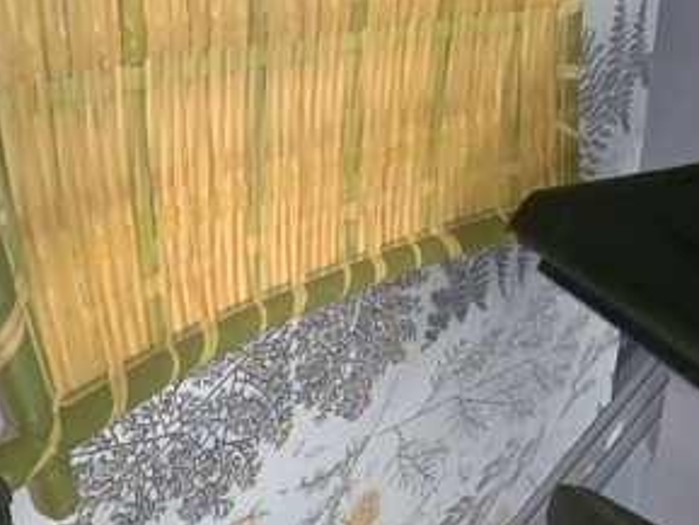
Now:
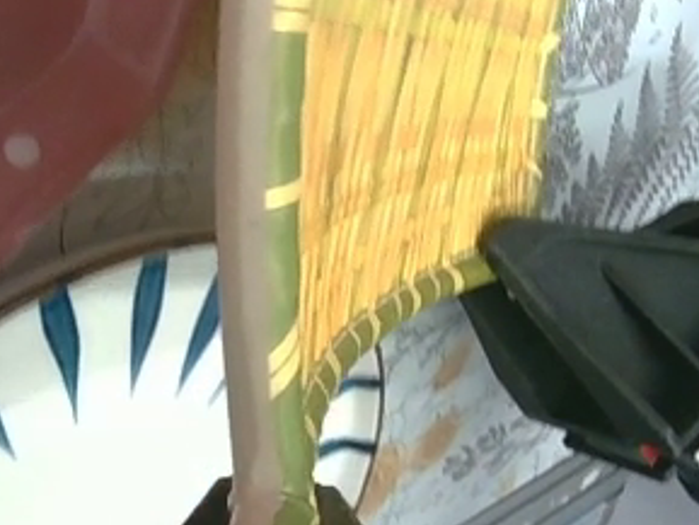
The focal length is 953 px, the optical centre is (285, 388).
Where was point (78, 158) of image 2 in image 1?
out of view
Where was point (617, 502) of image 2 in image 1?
[660, 430]
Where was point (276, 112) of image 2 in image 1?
moved
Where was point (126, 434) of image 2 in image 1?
out of view
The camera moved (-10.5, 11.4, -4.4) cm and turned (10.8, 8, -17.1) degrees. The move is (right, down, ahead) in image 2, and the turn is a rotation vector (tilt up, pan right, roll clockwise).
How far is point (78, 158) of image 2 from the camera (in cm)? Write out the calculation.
Same point in image 1: out of view, so can't triangulate
Estimated depth ≈ 16.8 cm
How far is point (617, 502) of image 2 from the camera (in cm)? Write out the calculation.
Same point in image 1: (660, 430)
Lens distortion: small
Corrected for the turn = (660, 430) rotated by (-10.8, -8, 17.1) degrees = (471, 695)
Parallax in y = 695 - 502 = 193 px
Pixels from centre = 695 - 388 = 307 px
Depth = (focal length * move down - pixels from centre * move ahead) / parallax = (953 * 11.4 - 307 * (-4.4)) / 193 = (10864.2 - (-1350.8)) / 193 = 12215 / 193 = 63.3 cm
